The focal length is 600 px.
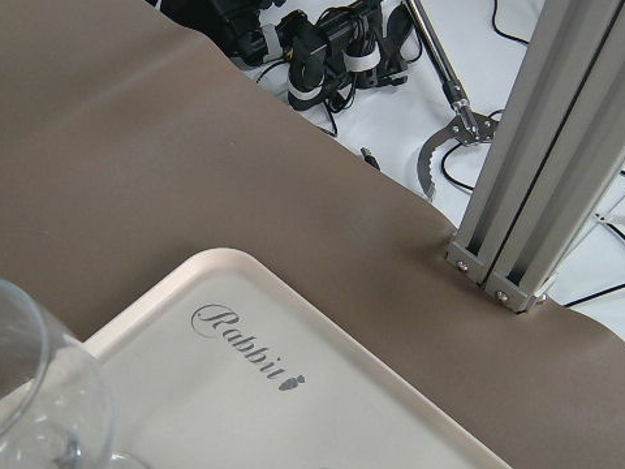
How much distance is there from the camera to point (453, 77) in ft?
2.24

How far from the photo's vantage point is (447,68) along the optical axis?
0.69 m

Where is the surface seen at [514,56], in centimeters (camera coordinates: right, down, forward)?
(25.3, -22.3, 76.3)

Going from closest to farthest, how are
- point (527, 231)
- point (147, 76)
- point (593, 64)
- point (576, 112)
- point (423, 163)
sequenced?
point (593, 64) < point (576, 112) < point (527, 231) < point (147, 76) < point (423, 163)

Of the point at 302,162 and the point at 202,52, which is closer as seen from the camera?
the point at 302,162

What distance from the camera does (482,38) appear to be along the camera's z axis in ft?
2.57

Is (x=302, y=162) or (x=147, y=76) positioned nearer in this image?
(x=302, y=162)

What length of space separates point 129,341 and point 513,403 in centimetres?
24.8

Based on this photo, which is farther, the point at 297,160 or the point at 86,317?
the point at 297,160

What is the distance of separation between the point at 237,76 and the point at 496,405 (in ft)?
1.19

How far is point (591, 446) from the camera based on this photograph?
36.9 centimetres

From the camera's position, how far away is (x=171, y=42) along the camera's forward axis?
1.929 ft

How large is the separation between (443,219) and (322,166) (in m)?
0.11

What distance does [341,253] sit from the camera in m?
0.45

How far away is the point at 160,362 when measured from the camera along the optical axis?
15.27 inches

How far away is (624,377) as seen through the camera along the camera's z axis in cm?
39.5

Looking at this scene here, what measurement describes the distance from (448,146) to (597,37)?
15.42 inches

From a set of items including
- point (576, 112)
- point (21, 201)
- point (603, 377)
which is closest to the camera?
point (576, 112)

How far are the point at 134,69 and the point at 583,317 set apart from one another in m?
0.44

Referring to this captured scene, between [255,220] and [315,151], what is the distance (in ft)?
0.29

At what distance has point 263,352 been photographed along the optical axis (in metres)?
0.40

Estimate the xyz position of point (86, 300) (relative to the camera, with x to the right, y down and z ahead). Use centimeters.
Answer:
(-15.8, 4.6, 41.5)

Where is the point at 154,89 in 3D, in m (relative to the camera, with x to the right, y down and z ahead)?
(-0.147, -0.135, 0.548)
